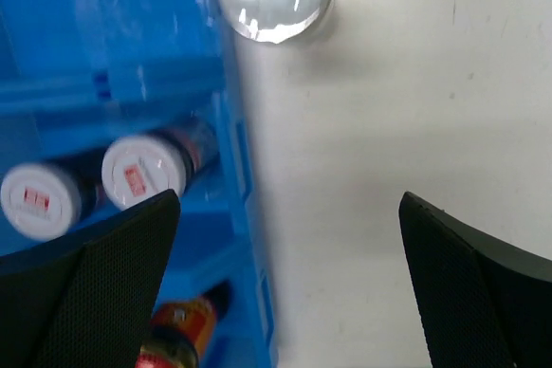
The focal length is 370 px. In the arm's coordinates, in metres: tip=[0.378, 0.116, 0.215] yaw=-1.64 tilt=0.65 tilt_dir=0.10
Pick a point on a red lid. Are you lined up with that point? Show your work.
Red lid: at (148, 362)
Going straight down, the gripper lands at: (324, 121)
Error right in the image: about -0.118 m
Error up in the image: about -0.165 m
Image right, in the arm's axes = (cos(yaw), sin(yaw)) = (cos(-1.64), sin(-1.64)) = (-0.069, -0.998)
Image up, in the arm's axes = (-sin(yaw), cos(yaw)) = (0.998, -0.069)
Move = error right * image right + error up * image up = -0.118 * (-0.069, -0.998) + (-0.165) * (0.998, -0.069) = (-0.157, 0.129) m
Goal = tip + move = (0.378, 0.116) + (-0.157, 0.129) = (0.221, 0.245) m
Length of the move = sqrt((-0.157)^2 + 0.129^2) = 0.203 m
Lined up (within 0.02 m)? 0.203 >= 0.02, so no
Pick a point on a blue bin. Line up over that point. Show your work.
Blue bin: at (117, 46)
Going straight down, the gripper lands at: (324, 121)
Error right in the image: about -0.195 m
Error up in the image: about 0.066 m
Image right, in the arm's axes = (cos(yaw), sin(yaw)) = (cos(-1.64), sin(-1.64)) = (-0.069, -0.998)
Image up, in the arm's axes = (-sin(yaw), cos(yaw)) = (0.998, -0.069)
Move = error right * image right + error up * image up = -0.195 * (-0.069, -0.998) + 0.066 * (0.998, -0.069) = (0.079, 0.190) m
Goal = tip + move = (0.378, 0.116) + (0.079, 0.190) = (0.457, 0.306) m
Length of the move = sqrt(0.079^2 + 0.190^2) = 0.206 m
Lined up to begin with (within 0.02 m)? 0.206 >= 0.02, so no
